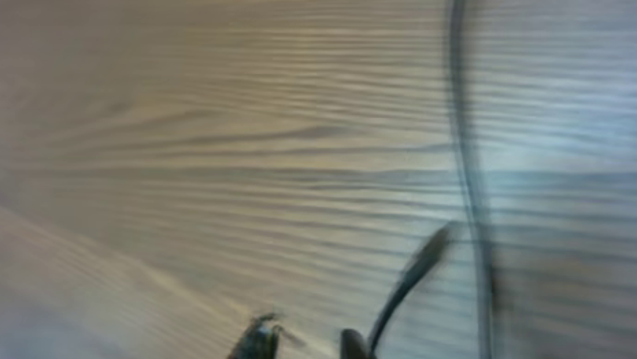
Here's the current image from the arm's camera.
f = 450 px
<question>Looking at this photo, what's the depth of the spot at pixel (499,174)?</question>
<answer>About 21.1 centimeters</answer>
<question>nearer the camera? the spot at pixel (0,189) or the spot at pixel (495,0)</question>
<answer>The spot at pixel (495,0)</answer>
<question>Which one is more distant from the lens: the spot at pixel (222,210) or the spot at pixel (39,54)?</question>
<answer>The spot at pixel (39,54)</answer>
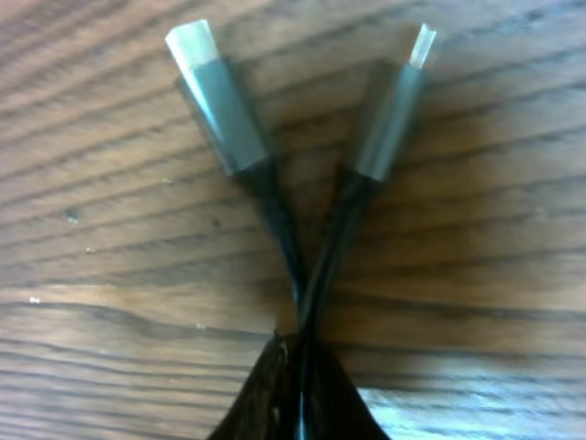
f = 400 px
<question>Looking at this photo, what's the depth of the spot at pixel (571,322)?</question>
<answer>About 7.8 centimeters</answer>
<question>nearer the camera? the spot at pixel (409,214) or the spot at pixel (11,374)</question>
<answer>The spot at pixel (409,214)</answer>
